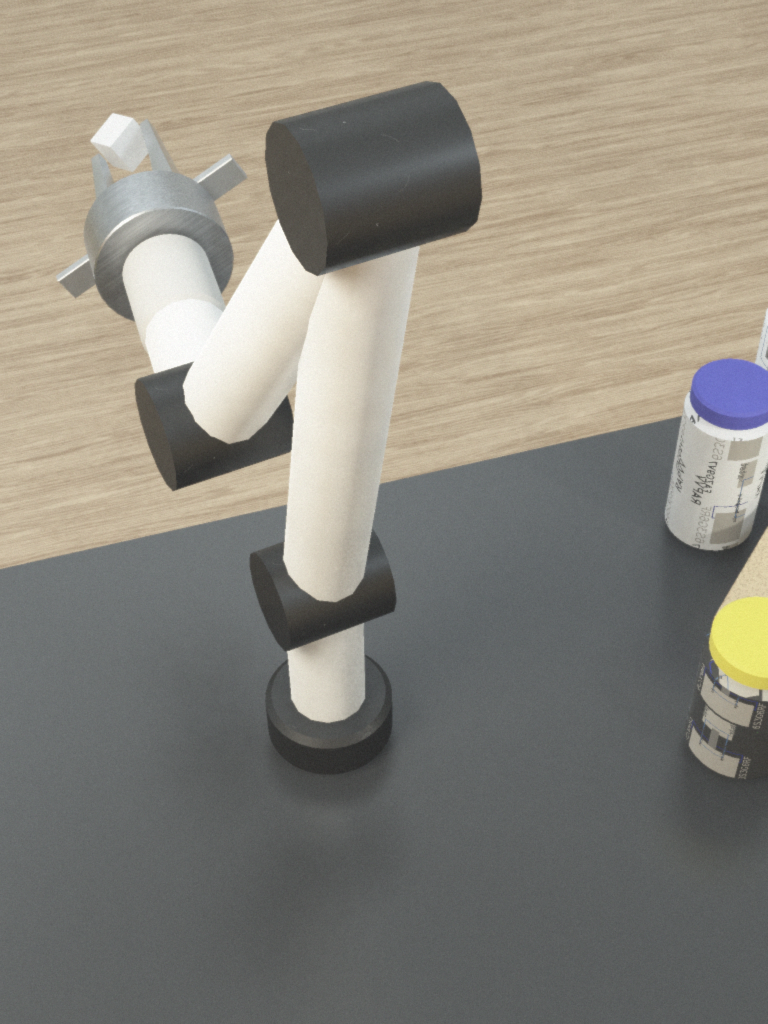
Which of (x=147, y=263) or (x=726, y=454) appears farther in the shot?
(x=726, y=454)

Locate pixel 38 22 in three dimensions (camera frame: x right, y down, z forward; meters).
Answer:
(-0.655, -0.929, 2.946)

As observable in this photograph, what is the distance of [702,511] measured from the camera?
3.376 ft

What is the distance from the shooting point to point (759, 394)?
3.208ft

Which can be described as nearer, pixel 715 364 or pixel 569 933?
pixel 569 933

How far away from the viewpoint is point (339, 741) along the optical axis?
0.915 metres

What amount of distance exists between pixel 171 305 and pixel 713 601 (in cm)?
42.9

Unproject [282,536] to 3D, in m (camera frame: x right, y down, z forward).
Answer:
(-0.070, 0.017, 1.073)

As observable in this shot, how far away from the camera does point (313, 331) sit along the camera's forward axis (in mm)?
649

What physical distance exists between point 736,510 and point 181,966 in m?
0.460

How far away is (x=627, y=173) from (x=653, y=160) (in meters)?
0.061

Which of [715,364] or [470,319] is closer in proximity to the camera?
[715,364]

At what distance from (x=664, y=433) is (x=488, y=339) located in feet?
3.866

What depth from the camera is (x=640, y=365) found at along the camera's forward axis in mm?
2258

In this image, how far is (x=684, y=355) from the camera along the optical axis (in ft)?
7.454

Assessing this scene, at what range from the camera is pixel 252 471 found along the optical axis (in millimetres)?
2115

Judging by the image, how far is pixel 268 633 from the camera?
1.014 meters

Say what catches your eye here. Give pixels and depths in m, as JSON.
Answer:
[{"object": "jar", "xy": [720, 455], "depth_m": 0.989}]
